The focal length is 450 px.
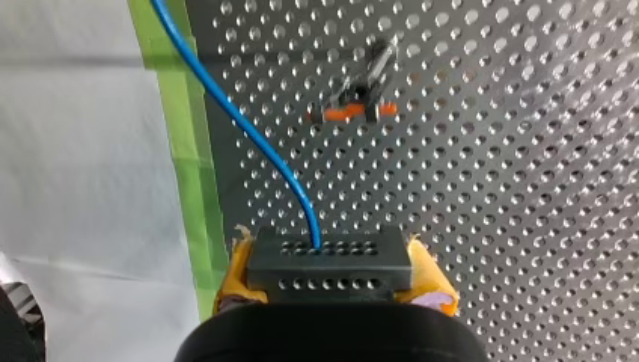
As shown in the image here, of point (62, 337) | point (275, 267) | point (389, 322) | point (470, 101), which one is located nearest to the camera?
point (389, 322)

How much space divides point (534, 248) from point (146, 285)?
1.321 ft

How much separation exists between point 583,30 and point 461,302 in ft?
0.796

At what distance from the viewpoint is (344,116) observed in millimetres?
358

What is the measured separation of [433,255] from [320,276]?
304 millimetres

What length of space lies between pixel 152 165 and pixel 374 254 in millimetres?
361

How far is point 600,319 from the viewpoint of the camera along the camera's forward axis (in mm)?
394

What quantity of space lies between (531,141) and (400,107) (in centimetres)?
10.0

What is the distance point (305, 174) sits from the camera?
1.302 feet

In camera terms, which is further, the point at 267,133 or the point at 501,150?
the point at 267,133

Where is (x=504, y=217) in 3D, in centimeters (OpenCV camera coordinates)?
(15.0, 2.0, 37.3)

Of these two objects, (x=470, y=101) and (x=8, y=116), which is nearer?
(x=470, y=101)

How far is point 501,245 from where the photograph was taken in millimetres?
384

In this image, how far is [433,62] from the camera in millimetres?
332

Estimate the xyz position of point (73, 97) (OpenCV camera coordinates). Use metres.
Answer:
(-0.232, -0.090, 0.426)

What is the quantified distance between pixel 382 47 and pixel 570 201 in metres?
0.190

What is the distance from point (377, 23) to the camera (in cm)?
33.0

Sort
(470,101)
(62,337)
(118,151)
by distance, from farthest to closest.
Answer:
(62,337)
(118,151)
(470,101)

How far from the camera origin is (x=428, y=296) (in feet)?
0.390

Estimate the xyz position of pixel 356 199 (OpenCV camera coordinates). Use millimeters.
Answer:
(31, 5, 397)

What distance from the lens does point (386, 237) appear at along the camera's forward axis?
0.131 meters

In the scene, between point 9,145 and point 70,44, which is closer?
point 70,44

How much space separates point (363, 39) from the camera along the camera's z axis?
0.336m
